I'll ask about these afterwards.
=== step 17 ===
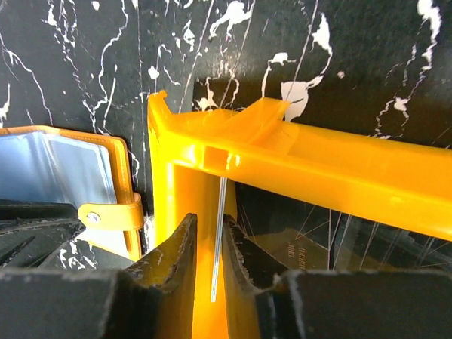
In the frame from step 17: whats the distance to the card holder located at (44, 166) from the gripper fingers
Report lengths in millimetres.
152 millimeters
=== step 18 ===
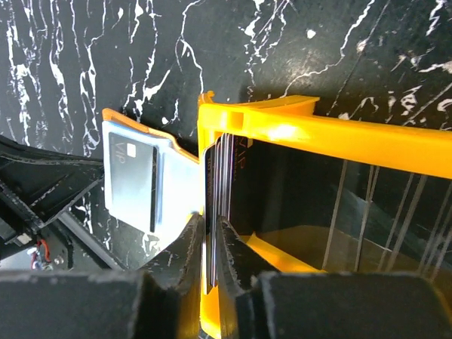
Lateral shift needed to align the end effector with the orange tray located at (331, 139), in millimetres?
40 millimeters right
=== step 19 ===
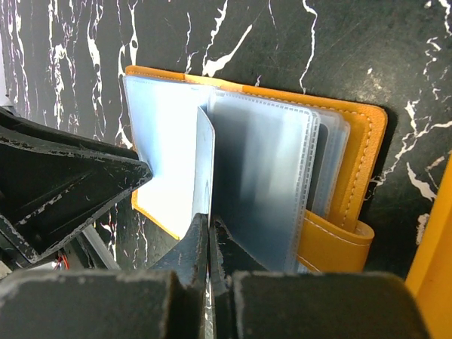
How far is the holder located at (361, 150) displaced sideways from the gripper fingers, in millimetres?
53 millimeters right
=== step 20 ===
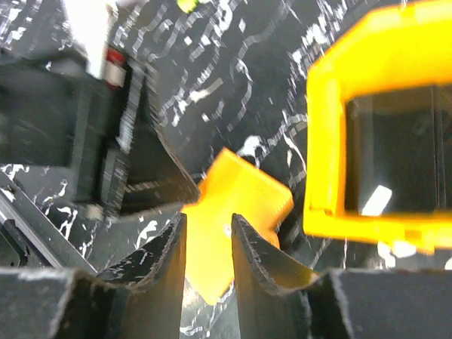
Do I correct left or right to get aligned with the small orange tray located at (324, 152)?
Right
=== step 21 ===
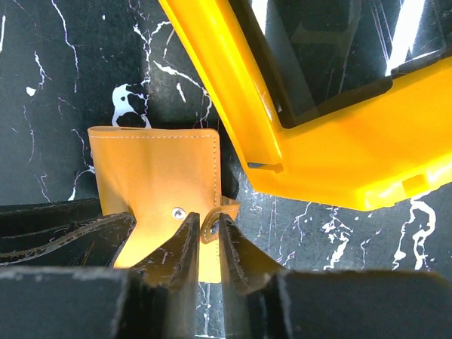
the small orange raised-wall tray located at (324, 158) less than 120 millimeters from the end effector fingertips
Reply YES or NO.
YES
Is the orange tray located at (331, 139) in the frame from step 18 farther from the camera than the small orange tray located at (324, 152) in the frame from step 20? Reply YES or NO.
NO
